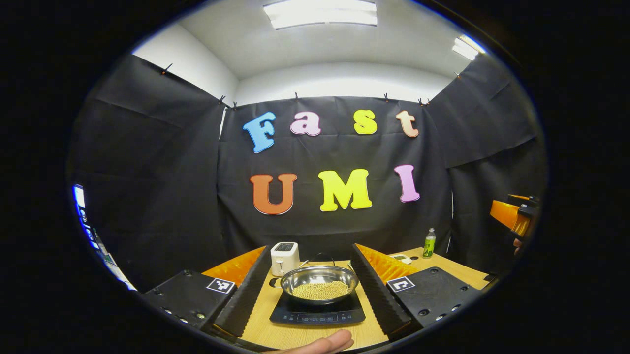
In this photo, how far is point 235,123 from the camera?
110.7 cm

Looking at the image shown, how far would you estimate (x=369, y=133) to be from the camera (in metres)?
1.079

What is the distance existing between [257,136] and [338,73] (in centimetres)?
142.3

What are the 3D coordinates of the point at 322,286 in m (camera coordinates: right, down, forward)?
(0.033, 0.439, 0.442)

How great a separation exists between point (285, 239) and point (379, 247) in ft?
1.995

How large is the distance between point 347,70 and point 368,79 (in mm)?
353

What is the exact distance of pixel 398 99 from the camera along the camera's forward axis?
3.939 ft

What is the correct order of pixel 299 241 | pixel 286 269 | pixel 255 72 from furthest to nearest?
pixel 255 72 → pixel 299 241 → pixel 286 269

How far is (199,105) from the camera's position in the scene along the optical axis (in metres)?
0.817

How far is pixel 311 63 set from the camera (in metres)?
1.793

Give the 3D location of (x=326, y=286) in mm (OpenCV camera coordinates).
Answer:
(45, 438, 437)

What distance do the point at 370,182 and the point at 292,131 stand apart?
69.0cm

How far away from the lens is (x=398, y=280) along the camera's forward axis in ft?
0.217

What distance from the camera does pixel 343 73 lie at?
4.942 ft

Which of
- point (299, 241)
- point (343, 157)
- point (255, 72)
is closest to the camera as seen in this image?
point (299, 241)

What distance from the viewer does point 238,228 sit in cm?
91.6

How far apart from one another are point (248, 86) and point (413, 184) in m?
2.428

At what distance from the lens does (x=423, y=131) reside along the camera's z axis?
103.9 centimetres

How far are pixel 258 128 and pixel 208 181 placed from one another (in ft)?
1.897

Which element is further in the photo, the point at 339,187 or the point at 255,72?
the point at 255,72

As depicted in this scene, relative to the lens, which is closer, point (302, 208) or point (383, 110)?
point (302, 208)

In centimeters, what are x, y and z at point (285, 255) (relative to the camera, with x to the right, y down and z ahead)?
(-12.3, 38.0, 60.4)
